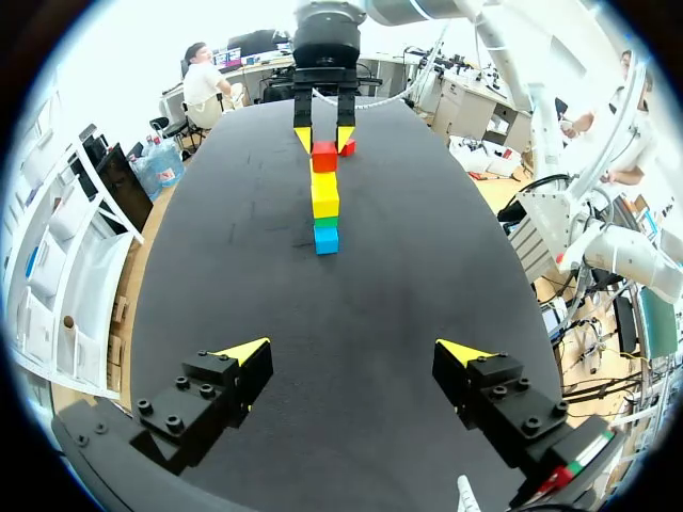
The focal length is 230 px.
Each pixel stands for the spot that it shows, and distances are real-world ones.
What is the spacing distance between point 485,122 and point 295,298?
2.279 metres

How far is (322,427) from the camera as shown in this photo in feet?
0.658

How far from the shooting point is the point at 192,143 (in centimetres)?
166.5

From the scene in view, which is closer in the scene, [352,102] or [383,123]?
[352,102]

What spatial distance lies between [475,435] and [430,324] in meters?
0.175

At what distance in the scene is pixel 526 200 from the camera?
51.2 cm

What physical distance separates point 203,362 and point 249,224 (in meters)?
0.312

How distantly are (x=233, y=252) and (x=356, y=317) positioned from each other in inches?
8.19

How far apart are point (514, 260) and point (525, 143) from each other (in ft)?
8.092

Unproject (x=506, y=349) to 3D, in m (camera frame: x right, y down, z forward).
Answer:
(0.228, 0.130, 0.255)

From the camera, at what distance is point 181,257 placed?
0.972ft

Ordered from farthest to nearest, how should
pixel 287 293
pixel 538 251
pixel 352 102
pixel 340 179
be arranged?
pixel 538 251
pixel 340 179
pixel 287 293
pixel 352 102

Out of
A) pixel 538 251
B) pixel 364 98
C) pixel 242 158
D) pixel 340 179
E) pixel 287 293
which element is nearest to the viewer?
pixel 287 293

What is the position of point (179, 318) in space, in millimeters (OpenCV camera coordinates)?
(-247, 82, 246)

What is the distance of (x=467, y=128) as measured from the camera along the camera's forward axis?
1.626 meters

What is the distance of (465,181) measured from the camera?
0.443 metres

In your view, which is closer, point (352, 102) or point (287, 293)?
point (352, 102)

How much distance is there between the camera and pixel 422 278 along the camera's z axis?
308 mm

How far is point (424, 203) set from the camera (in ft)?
1.281

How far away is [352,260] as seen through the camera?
12.46 inches

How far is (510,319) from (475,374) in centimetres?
30.1

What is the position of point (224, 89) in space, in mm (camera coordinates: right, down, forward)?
(-1093, -1481, 1268)

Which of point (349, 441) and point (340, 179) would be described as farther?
point (340, 179)
